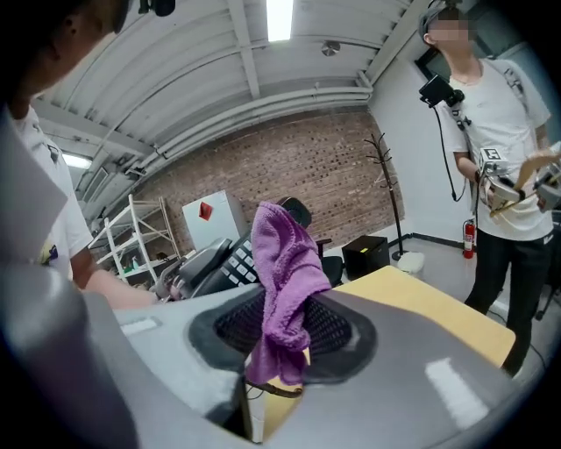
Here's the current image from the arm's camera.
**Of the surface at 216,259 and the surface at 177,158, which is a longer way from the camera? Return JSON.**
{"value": "surface at 177,158"}

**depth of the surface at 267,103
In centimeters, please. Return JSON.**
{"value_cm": 139}

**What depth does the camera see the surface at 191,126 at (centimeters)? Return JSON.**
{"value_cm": 160}

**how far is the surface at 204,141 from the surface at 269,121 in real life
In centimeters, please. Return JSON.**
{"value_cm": 106}

